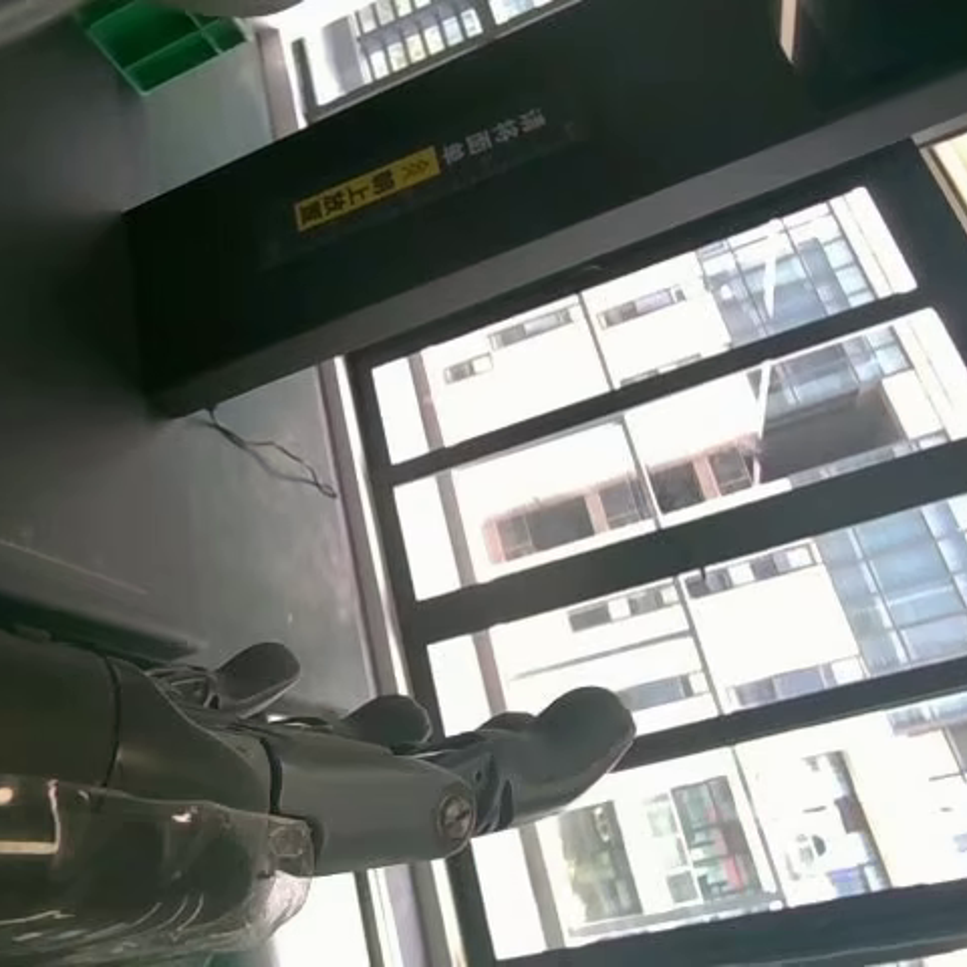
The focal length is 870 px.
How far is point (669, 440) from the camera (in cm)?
322.7
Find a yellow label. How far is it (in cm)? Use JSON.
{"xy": [411, 170], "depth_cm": 51.0}
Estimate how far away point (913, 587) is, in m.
2.72
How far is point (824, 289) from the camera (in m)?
3.17
